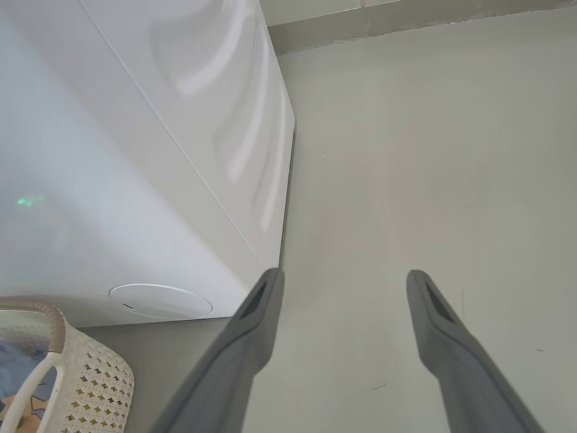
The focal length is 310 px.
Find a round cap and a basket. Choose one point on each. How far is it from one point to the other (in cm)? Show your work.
Round cap: at (160, 301), depth ≈ 32.9 cm
Basket: at (96, 380), depth ≈ 30.9 cm
Gap across the image ≈ 9.6 cm
Depth gap = 32.9 - 30.9 = 2.0 cm
Total distance = sqrt(gap across the image^2 + depth gap^2) = sqrt(9.6^2 + 2.0^2) = 9.8 cm
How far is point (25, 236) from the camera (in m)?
0.230
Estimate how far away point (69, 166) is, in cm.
17.4
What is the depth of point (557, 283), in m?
0.345
